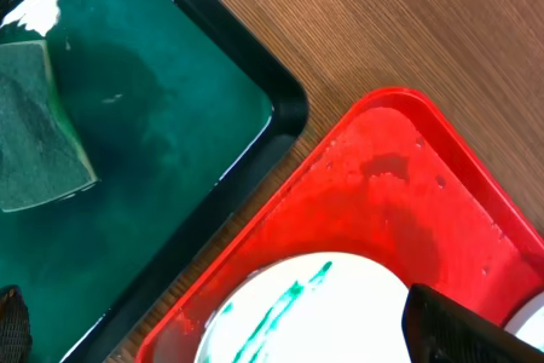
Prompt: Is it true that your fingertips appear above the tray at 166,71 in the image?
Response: No.

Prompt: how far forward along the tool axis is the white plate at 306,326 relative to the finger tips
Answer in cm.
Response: Roughly 14.6 centimeters.

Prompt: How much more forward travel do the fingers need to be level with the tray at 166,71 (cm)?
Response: Something like 18.4 centimeters.

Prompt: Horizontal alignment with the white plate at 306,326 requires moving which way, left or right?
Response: For the white plate at 306,326, it's right.

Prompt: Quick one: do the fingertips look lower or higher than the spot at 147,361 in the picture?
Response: In the picture, the fingertips appear higher than the spot at 147,361.

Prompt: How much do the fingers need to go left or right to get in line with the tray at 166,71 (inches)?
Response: Something like 1.3 inches left.

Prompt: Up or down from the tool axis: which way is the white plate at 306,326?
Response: Move down.

